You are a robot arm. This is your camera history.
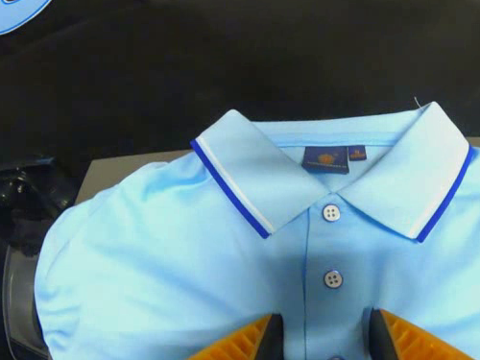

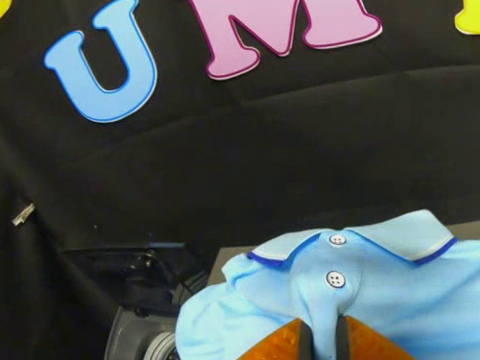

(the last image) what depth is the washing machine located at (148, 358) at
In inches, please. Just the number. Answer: 22.4
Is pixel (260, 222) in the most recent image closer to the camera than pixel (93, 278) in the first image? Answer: no
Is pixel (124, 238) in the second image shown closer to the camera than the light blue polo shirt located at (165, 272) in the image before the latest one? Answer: no
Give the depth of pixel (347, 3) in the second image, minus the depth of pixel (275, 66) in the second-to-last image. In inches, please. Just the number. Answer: -5.3
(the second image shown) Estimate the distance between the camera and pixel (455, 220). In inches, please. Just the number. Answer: 27.2
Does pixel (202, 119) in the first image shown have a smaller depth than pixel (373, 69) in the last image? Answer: no
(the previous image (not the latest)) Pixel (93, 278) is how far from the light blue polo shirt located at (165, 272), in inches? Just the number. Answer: 2.4
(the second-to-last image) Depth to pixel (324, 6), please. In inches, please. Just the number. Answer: 18.0
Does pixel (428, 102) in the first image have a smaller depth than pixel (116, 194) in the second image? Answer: yes
